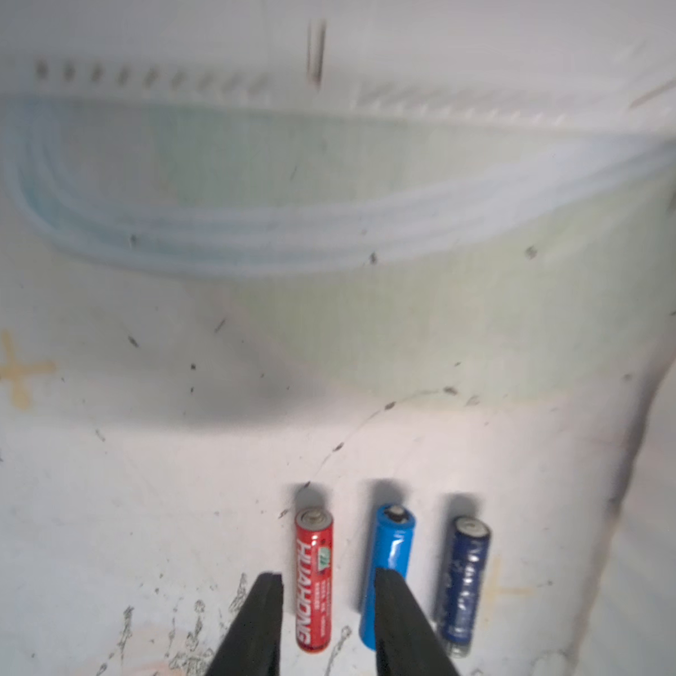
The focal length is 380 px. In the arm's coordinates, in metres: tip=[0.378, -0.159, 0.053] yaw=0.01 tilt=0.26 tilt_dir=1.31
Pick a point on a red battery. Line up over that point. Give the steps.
Red battery: at (311, 519)
Going straight down, the gripper lands at: (321, 482)
Offset right in the image ≈ -0.003 m
Offset up in the image ≈ -0.009 m
Image right, in the arm's axes = (cos(yaw), sin(yaw)) = (cos(0.01), sin(0.01)) = (1.000, 0.010)
Image up, in the arm's axes = (-sin(yaw), cos(yaw)) = (-0.010, 1.000)
Move = offset right × image right + offset up × image up = -0.003 × (1.000, 0.010) + (-0.009) × (-0.010, 1.000) = (-0.003, -0.009) m
Goal = tip + move = (0.378, -0.159) + (-0.003, -0.009) = (0.375, -0.168) m
Length of the move = √((-0.003)² + (-0.009)²) = 0.009 m
Lined up to begin with (within 0.02 m)? 0.009 < 0.02, so yes
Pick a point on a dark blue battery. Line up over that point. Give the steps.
Dark blue battery: at (469, 543)
Going straight down, the gripper lands at: (321, 482)
Offset right in the image ≈ 0.051 m
Offset up in the image ≈ -0.017 m
Image right, in the arm's axes = (cos(yaw), sin(yaw)) = (cos(0.01), sin(0.01)) = (1.000, 0.010)
Image up, in the arm's axes = (-sin(yaw), cos(yaw)) = (-0.010, 1.000)
Move = offset right × image right + offset up × image up = 0.051 × (1.000, 0.010) + (-0.017) × (-0.010, 1.000) = (0.051, -0.016) m
Goal = tip + move = (0.378, -0.159) + (0.051, -0.016) = (0.429, -0.175) m
Length of the move = √(0.051² + (-0.016)²) = 0.053 m
Lined up to begin with (within 0.02 m)? 0.053 ≥ 0.02, so no
